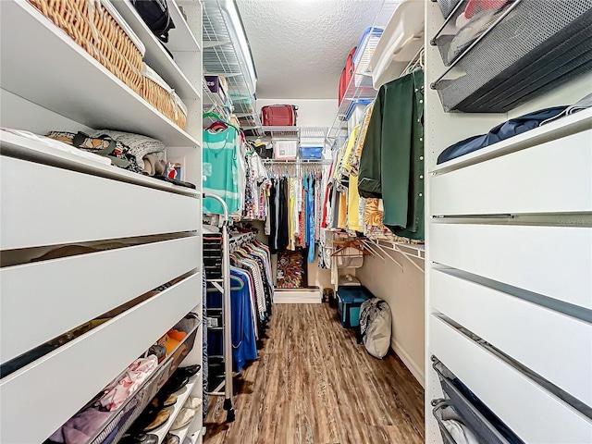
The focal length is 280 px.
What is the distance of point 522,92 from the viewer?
3.00 feet

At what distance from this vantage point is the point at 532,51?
0.71 metres

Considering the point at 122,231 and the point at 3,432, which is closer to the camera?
the point at 3,432

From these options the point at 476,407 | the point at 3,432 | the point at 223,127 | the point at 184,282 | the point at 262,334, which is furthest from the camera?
the point at 262,334

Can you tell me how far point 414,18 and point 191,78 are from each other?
104 centimetres

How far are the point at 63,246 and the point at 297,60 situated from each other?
2774mm

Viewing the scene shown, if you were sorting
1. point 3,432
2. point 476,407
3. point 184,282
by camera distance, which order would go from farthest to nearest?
point 184,282
point 476,407
point 3,432

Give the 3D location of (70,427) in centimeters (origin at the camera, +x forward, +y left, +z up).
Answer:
(62, 50, -46)

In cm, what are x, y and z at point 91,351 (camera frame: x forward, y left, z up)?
(58, 43, -27)

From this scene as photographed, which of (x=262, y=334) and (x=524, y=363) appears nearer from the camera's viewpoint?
(x=524, y=363)

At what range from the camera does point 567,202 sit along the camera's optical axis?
21.3 inches

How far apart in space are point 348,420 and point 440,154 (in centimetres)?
150

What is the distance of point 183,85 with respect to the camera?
1.25 metres

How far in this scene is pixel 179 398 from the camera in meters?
1.10

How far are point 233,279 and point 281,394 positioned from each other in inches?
32.3

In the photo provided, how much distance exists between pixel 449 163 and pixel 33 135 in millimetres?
1087

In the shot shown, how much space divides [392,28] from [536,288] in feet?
4.12

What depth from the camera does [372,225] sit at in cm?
149

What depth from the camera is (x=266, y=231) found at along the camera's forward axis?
3.63 m

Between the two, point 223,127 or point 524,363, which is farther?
point 223,127

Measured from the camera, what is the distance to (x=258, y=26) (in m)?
2.29

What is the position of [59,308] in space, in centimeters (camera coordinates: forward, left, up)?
(50, 42, -15)

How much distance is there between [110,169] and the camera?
65 centimetres
